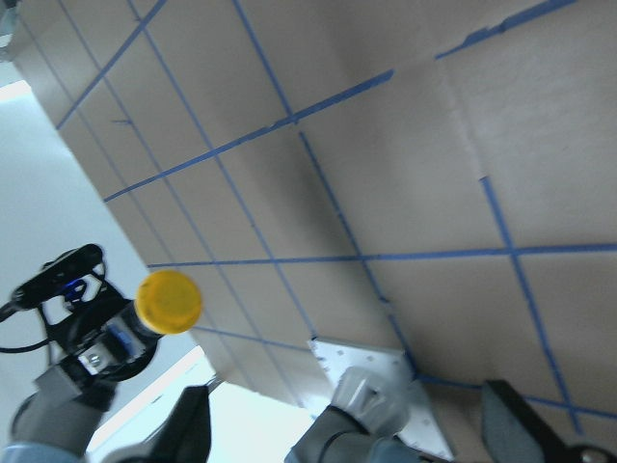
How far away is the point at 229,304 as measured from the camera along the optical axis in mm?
1146

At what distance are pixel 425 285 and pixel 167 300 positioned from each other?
40.2 centimetres

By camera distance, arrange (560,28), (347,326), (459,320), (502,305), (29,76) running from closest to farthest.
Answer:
(560,28)
(502,305)
(459,320)
(347,326)
(29,76)

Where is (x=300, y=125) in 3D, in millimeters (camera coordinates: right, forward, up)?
(-15, 638, 150)

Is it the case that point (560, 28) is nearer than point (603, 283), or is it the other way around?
point (560, 28)

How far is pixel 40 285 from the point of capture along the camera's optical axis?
43.5cm

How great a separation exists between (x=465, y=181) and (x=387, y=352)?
384 mm

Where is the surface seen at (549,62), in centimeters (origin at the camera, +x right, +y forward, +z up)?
(21.0, 39.2, 14.9)

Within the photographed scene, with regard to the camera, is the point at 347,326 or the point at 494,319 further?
the point at 347,326

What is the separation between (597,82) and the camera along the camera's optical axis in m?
0.38

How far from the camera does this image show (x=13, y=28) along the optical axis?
1.13 metres

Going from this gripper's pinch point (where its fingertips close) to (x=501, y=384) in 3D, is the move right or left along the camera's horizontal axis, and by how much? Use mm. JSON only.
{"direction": "right", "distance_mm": 47}

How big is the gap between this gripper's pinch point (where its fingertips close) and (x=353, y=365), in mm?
741

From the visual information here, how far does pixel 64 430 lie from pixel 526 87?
0.57 m

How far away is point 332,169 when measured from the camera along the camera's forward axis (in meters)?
0.64

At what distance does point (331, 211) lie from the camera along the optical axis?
0.69m

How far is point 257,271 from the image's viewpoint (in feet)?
3.12

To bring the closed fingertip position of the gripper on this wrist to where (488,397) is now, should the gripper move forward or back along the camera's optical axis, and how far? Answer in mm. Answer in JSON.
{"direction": "back", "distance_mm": 20}

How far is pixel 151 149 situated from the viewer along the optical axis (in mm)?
978

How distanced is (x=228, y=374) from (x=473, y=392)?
94.0 cm

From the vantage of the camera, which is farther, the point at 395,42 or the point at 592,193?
the point at 395,42

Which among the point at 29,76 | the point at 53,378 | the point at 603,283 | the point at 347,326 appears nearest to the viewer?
the point at 53,378

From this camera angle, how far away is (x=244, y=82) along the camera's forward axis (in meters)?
0.67

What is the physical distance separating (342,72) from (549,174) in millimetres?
259

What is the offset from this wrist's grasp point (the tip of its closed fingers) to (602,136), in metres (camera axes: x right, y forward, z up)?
(0.246, 0.235, 0.142)

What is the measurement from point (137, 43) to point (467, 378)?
79.2 cm

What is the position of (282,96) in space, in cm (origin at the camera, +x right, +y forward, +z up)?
(-3.9, 62.9, 18.9)
